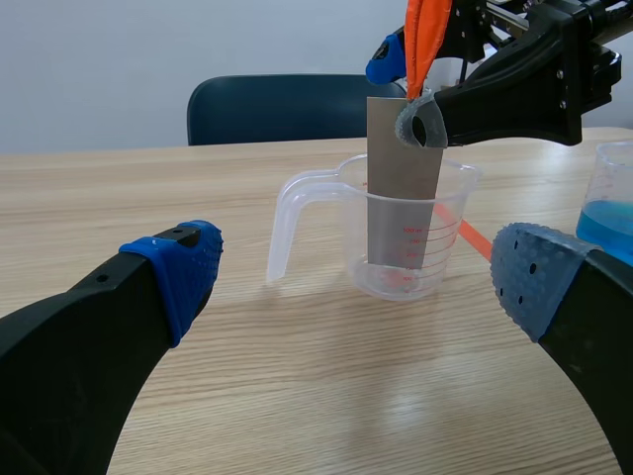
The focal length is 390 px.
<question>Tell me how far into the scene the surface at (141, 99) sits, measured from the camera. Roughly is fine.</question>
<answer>83 cm</answer>
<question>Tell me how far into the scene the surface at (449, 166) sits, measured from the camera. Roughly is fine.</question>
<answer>28 cm</answer>
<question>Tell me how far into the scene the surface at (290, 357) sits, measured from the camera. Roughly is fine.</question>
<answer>24 cm</answer>
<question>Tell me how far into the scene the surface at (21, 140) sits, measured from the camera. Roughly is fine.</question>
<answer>79 cm</answer>
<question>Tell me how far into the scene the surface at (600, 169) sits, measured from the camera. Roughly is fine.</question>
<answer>30 cm</answer>
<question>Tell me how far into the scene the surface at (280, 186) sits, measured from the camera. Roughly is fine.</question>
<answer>48 cm</answer>
